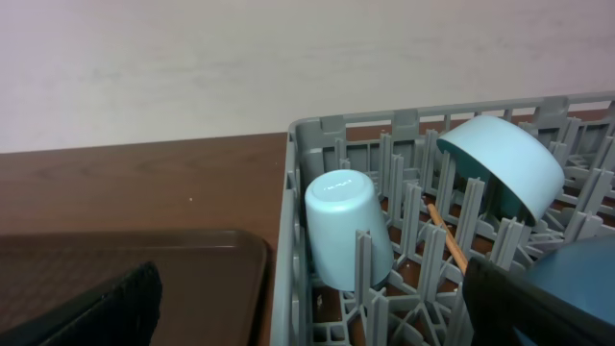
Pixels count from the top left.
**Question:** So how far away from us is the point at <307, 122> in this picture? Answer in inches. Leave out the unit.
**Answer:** 15.5

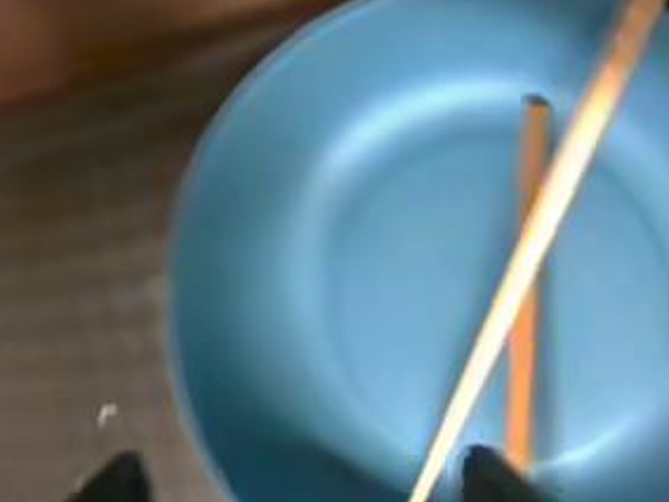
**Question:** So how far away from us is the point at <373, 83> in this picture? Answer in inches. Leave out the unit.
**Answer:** 9.9

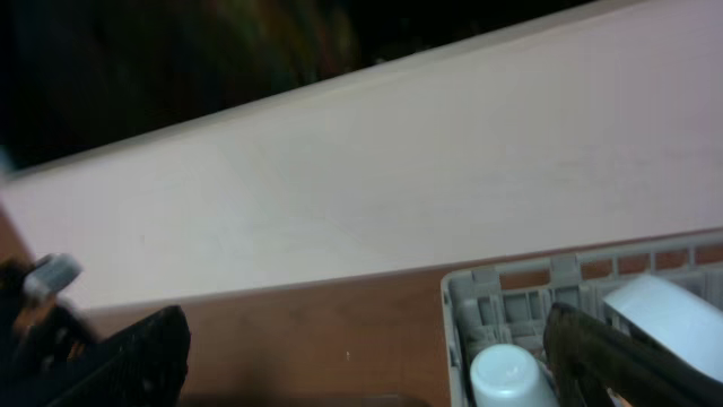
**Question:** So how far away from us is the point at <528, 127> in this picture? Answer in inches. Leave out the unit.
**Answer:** 22.5

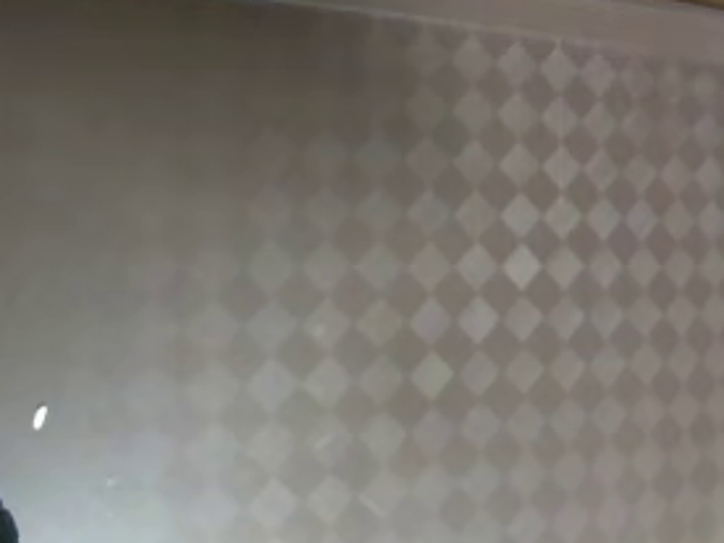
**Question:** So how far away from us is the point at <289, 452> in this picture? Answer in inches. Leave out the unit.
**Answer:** 10.3

